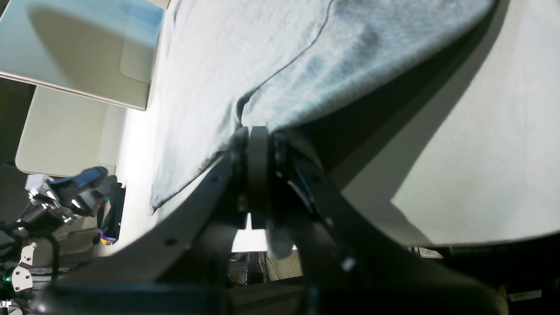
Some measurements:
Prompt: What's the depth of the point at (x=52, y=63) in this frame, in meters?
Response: It's 0.736m away.

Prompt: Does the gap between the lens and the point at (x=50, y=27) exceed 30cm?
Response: Yes

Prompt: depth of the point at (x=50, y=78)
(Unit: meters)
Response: It's about 0.730m away.

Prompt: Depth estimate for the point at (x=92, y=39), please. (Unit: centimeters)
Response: Roughly 80.0cm.

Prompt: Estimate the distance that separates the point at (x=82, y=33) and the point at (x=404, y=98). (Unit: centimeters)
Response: That's roughly 104.3cm.

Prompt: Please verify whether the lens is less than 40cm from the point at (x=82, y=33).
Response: No

